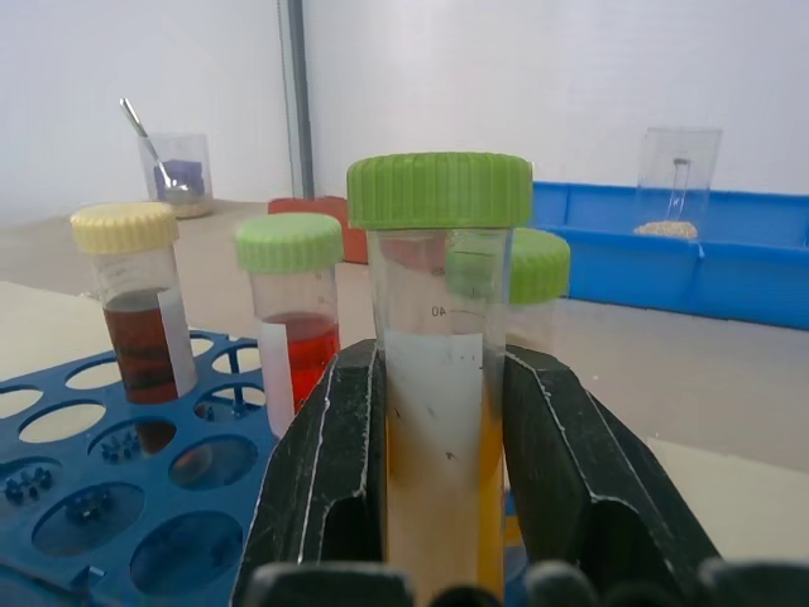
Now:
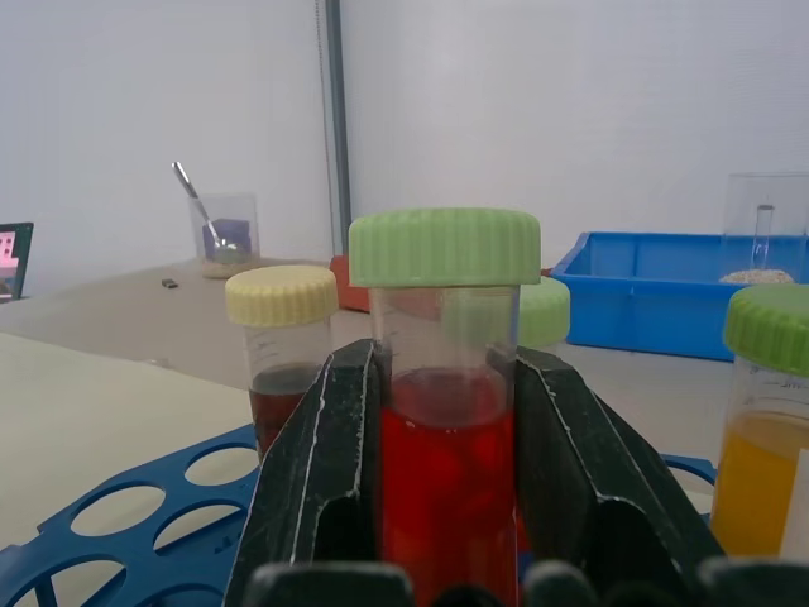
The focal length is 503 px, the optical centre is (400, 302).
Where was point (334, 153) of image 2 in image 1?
[291, 93]
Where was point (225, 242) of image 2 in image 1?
[176, 183]
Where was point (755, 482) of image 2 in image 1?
hidden
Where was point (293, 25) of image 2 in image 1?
out of view
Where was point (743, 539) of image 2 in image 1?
hidden
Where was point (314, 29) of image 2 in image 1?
out of view
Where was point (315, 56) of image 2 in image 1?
out of view
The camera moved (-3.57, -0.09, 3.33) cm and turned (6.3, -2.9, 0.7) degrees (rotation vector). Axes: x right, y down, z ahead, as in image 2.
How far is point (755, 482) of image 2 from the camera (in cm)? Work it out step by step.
Same point in image 1: hidden, so can't triangulate
Depth by eye ≈ 11.6 cm
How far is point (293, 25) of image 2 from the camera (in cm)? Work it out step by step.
Same point in image 1: out of view, so can't triangulate
Depth by eye ≈ 94.7 cm
